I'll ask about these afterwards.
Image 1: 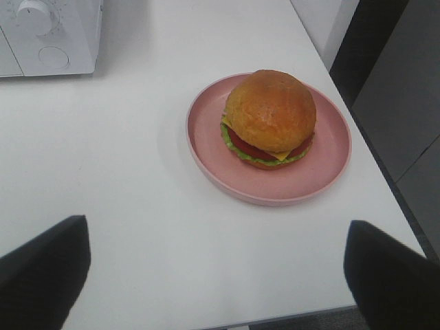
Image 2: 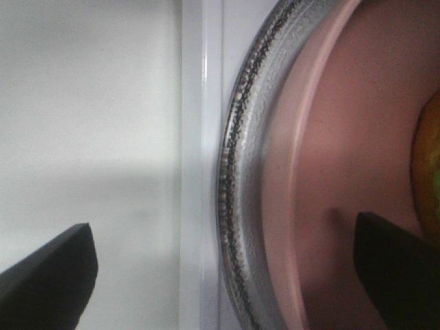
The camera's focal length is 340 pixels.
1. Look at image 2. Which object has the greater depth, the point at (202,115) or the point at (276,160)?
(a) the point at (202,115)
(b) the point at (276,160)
a
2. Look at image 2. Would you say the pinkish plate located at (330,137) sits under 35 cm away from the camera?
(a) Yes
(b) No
a
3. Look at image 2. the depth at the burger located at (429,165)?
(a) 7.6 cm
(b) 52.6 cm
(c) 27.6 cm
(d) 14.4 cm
d
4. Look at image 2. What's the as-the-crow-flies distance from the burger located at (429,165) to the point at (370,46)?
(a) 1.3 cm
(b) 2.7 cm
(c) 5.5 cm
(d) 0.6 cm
c
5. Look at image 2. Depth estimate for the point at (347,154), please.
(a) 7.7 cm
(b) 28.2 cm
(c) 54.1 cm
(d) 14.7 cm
d
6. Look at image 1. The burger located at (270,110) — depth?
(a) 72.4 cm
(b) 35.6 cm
b
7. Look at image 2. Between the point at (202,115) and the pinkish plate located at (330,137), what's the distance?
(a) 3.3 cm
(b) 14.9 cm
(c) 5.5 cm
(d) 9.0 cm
c
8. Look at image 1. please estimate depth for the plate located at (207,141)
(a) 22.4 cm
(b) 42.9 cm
b
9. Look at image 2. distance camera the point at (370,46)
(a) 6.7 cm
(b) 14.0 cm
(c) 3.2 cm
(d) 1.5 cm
b
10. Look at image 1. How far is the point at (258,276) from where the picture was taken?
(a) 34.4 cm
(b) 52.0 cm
a
